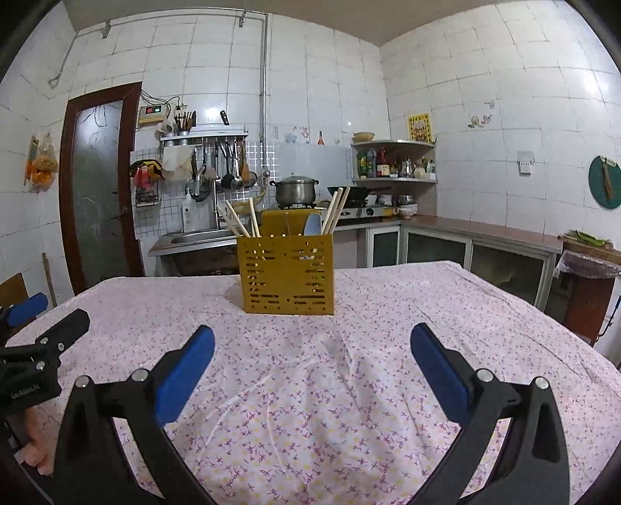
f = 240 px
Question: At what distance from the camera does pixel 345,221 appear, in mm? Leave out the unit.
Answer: 1417

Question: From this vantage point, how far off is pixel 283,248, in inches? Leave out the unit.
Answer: 14.2

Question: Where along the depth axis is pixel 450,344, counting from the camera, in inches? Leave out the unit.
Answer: 10.2

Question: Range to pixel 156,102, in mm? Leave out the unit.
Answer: 1121

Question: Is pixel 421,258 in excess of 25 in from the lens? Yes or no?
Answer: yes

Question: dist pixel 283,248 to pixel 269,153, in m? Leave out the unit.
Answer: 1.468

